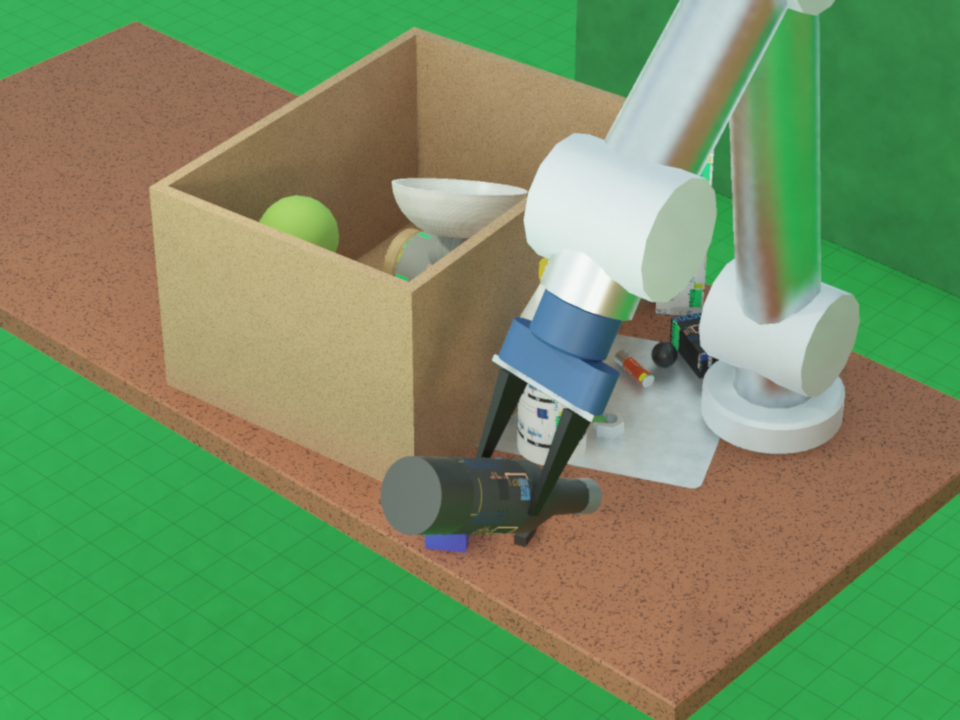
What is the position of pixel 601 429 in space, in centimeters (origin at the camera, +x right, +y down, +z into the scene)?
(11.3, 6.5, 218.5)

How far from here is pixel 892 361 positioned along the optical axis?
3413 mm

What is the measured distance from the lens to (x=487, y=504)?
5.900ft

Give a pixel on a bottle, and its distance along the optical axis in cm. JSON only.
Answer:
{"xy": [476, 496], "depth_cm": 178.7}

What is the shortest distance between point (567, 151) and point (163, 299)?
55.7 centimetres

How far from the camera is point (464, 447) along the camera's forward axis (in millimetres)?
2161

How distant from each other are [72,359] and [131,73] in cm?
58.0

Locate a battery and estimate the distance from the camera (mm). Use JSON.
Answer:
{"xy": [634, 368], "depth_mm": 2260}

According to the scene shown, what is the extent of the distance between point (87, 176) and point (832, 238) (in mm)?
1468

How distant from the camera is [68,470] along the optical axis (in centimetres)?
319.3

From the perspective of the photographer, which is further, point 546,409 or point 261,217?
point 261,217

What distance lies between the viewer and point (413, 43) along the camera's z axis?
7.841 ft

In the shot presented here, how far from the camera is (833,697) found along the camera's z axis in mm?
2826

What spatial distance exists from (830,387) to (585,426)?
44.3 centimetres

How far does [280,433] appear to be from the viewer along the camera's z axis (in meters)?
2.19

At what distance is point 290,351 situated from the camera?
2124mm

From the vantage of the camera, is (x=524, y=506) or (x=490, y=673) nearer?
(x=524, y=506)

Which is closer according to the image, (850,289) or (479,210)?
(479,210)

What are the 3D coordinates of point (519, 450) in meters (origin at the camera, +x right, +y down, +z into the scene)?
(0.037, 0.084, 2.171)
